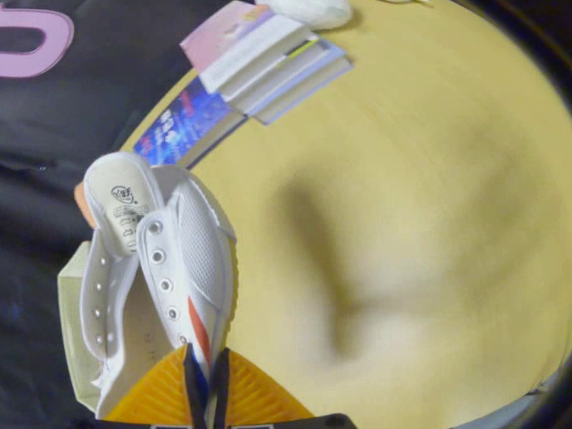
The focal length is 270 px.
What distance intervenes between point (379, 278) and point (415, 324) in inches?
2.66

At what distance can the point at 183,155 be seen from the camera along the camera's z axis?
41.2 centimetres

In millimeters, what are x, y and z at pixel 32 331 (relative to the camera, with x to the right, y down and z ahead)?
(-673, 355, 429)

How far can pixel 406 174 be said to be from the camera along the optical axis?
27.2cm

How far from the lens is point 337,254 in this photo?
29.4 centimetres

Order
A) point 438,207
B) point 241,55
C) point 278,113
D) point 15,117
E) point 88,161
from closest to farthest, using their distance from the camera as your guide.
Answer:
1. point 438,207
2. point 241,55
3. point 278,113
4. point 15,117
5. point 88,161

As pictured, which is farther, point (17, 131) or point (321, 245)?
point (17, 131)

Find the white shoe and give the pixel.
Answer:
(161, 262)

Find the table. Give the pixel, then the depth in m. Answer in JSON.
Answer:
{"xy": [419, 213], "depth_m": 0.259}

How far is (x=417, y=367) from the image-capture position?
21.5 cm

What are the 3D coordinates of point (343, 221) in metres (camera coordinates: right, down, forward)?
(0.064, 0.007, 0.298)

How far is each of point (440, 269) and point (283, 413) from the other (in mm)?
224

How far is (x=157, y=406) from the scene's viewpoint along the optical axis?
6.7 centimetres

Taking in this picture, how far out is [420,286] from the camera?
0.793 feet

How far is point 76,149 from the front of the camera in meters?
0.678

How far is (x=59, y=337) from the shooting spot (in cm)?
49.0

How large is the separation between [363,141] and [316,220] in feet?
0.396

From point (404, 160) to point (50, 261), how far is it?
0.918 meters

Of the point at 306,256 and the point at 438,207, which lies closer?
the point at 438,207
